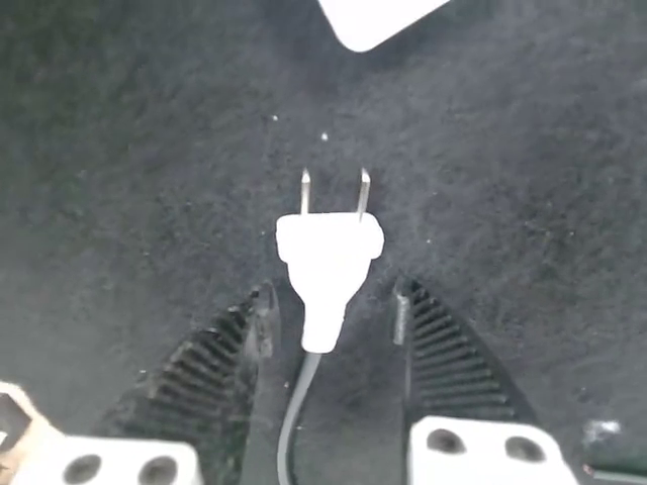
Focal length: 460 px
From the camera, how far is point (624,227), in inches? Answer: 4.6 in, roughly.
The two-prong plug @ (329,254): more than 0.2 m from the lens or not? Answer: No.
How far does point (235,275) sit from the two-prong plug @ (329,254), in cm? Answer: Roughly 2.7 cm in a straight line.
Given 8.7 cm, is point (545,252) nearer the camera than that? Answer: No.
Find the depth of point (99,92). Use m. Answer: The camera is 0.100 m from point (99,92).
